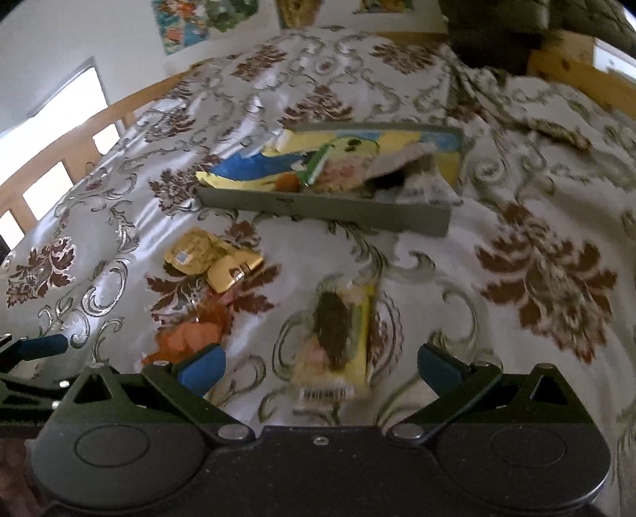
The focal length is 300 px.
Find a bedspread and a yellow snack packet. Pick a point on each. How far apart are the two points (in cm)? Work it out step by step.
Bedspread: pixel (517, 247), depth ≈ 24.7 cm
Yellow snack packet: pixel (338, 338), depth ≈ 21.9 cm
Difference across the image ≈ 19.5 cm
Depth difference = 24.7 - 21.9 = 2.8 cm
Distance = √(difference across the image² + depth difference²) = √(19.5² + 2.8²) = 19.7 cm
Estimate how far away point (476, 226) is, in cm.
28.5
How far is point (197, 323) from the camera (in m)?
0.26
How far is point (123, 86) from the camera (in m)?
1.07
